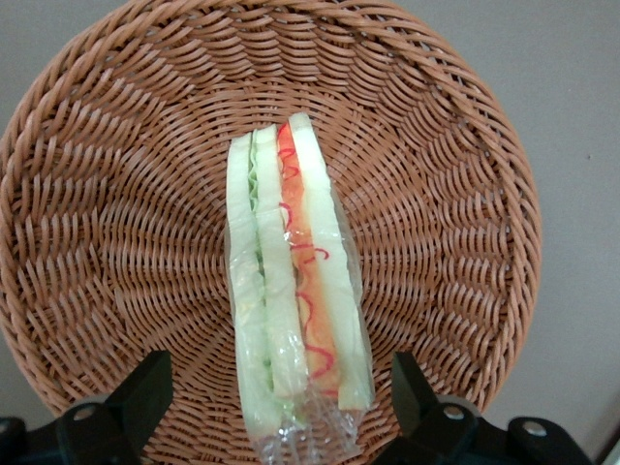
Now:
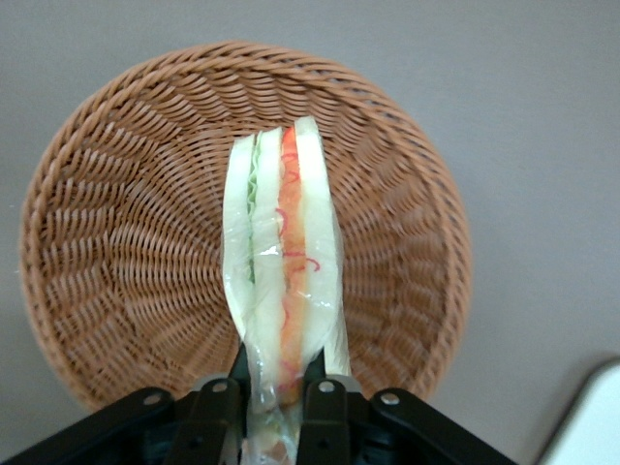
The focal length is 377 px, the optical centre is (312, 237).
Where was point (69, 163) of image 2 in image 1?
[52, 118]
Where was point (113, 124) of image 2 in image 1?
[111, 72]
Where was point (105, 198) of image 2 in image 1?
[96, 166]
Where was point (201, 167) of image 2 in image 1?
[216, 134]
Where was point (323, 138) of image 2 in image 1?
[362, 108]
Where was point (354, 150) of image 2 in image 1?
[400, 124]
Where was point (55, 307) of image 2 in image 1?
[28, 297]
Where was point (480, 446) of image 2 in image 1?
on the gripper
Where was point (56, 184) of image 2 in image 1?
[35, 143]
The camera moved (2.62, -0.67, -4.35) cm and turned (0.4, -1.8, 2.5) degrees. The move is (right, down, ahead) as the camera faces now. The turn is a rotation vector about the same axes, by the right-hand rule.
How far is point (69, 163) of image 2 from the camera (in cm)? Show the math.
In image 1: (52, 118)
Lens distortion: small
Corrected for the turn = (52, 118) rotated by (-0.4, 1.8, -2.5) degrees = (65, 134)
Shift in y = 134 - 163 = -29 px
Pixels from centre = 134 - 237 = -103 px
Depth = (focal length * move down - pixels from centre * move ahead) / shift = (377 * (-0.67) - (-103) * (-4.35)) / (-29) = (-252.59 - 448.05) / (-29) = -700.64 / (-29) = 24.2 cm
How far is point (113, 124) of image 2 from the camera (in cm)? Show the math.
In image 1: (111, 72)
Lens distortion: small
Corrected for the turn = (111, 72) rotated by (-0.4, 1.8, -2.5) degrees = (120, 86)
Shift in y = 86 - 124 = -38 px
Pixels from centre = 86 - 237 = -151 px
Depth = (focal length * move down - pixels from centre * move ahead) / shift = (377 * (-0.67) - (-151) * (-4.35)) / (-38) = (-252.59 - 656.85) / (-38) = -909.44 / (-38) = 23.9 cm
